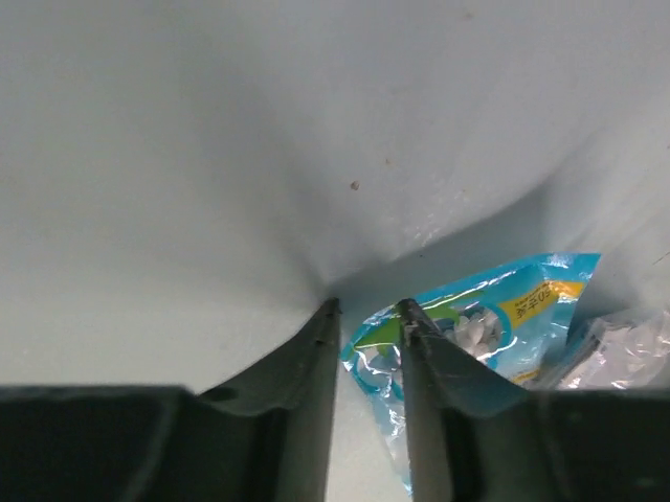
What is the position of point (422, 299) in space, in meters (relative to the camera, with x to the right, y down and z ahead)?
(0.030, 0.017, 0.154)

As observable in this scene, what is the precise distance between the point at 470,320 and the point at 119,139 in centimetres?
12.0

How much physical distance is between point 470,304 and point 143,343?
10.6 cm

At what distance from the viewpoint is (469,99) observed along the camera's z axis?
0.378 feet

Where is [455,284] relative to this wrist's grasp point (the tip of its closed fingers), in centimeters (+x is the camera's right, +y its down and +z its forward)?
(3.1, -0.7, 0.5)

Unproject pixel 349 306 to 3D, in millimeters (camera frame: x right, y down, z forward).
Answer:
(5, 19, 154)

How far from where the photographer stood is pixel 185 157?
106 mm

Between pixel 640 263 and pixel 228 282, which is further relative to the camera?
pixel 640 263

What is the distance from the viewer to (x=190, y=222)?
0.385ft

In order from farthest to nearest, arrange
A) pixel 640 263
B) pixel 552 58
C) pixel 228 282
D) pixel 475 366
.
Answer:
1. pixel 640 263
2. pixel 228 282
3. pixel 552 58
4. pixel 475 366

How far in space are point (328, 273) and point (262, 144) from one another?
0.049 meters

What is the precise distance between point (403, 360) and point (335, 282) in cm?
3.3

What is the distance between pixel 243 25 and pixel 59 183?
0.053 m

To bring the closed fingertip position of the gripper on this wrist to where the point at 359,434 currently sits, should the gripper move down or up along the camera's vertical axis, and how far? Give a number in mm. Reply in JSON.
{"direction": "down", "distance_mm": 70}

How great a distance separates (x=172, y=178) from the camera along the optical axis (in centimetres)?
10.9

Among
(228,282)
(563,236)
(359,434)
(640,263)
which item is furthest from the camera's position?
(359,434)

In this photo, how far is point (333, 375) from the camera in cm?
12.1

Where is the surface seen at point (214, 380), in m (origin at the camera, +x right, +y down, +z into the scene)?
(-0.042, 0.045, 0.161)

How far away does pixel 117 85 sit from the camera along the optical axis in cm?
9.3

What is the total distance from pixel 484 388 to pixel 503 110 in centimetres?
8.0

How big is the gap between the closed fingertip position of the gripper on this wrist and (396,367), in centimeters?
2.6

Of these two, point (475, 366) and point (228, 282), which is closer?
point (475, 366)

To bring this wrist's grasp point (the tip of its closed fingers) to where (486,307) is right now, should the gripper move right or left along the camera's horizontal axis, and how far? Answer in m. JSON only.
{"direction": "right", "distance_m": 0.042}

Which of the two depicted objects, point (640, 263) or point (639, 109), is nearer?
point (639, 109)

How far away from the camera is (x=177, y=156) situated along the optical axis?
0.105 m

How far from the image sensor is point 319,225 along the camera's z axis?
129 millimetres

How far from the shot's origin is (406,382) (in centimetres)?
11.9
